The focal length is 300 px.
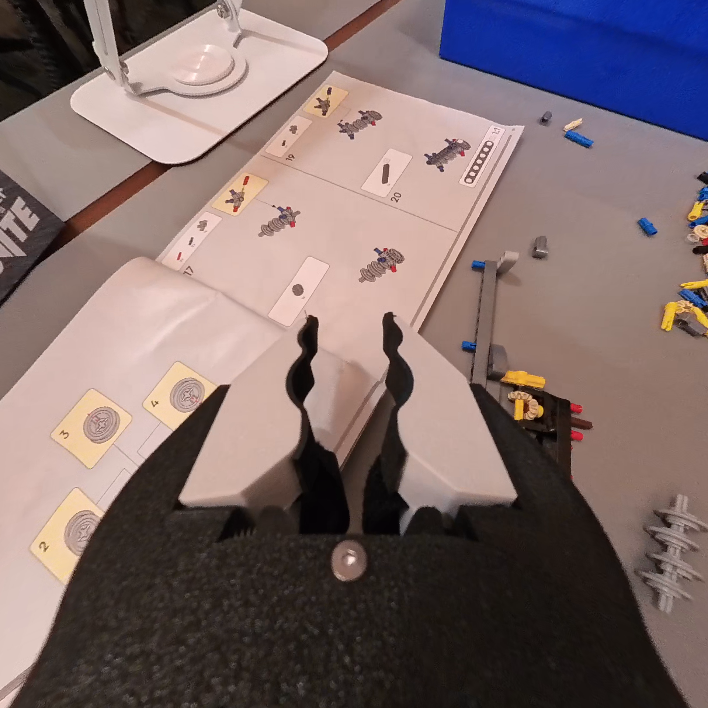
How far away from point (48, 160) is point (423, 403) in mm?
385

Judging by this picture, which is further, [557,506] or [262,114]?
[262,114]

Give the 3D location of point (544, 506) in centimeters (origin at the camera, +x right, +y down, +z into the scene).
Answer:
(3.9, 3.2, 6.2)

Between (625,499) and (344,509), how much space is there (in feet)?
0.499

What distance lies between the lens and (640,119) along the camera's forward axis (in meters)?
0.271

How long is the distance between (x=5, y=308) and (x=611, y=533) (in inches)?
15.80

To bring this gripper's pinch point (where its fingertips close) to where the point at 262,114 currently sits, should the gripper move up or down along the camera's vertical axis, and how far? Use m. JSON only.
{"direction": "up", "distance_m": 0.213}

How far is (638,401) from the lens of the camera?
180mm

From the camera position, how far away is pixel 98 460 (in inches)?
6.51

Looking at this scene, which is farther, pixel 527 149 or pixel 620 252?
pixel 527 149

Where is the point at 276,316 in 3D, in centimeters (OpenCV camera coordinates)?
(-5.2, -2.5, 19.9)

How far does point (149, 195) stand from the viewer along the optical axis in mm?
245

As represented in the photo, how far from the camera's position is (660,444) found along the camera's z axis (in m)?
0.171

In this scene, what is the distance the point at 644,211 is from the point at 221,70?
395mm

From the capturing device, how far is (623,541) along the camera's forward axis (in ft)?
0.505

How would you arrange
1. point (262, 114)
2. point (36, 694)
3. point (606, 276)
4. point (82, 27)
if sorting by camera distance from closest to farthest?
point (36, 694)
point (606, 276)
point (262, 114)
point (82, 27)

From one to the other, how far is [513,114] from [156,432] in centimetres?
38.8

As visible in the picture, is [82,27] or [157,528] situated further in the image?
[82,27]

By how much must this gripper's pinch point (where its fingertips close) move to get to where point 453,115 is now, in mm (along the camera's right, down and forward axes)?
(90, -203, 118)

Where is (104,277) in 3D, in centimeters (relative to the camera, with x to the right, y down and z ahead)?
(-18.2, -5.6, 21.7)

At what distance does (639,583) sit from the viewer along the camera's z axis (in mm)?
147

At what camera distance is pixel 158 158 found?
0.256m

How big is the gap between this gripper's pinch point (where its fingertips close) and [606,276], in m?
0.194

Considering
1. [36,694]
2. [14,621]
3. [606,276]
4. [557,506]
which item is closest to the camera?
[36,694]

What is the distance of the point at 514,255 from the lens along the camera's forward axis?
0.191 meters

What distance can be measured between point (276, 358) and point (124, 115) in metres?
0.338

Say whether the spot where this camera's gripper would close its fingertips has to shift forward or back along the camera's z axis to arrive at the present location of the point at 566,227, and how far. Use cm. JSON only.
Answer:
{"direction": "forward", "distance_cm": 7.6}
